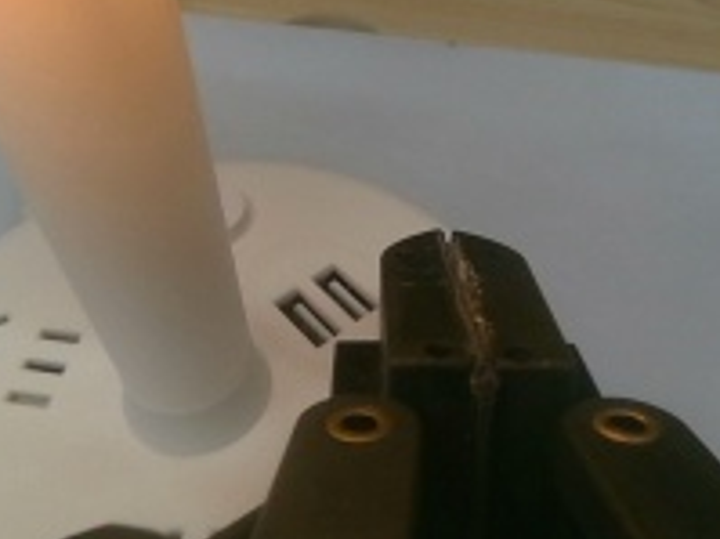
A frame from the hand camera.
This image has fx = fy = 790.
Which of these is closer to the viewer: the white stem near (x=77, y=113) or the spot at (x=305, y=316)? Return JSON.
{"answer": "white stem near (x=77, y=113)"}
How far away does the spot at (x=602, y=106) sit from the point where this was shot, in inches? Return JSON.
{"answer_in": 9.0}
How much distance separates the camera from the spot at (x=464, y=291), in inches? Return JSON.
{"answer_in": 3.6}
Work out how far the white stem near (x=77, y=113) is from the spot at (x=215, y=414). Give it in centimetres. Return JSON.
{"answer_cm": 5.9}
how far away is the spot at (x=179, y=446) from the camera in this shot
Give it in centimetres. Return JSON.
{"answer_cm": 12.3}
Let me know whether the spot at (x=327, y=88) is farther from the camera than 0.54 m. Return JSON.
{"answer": false}
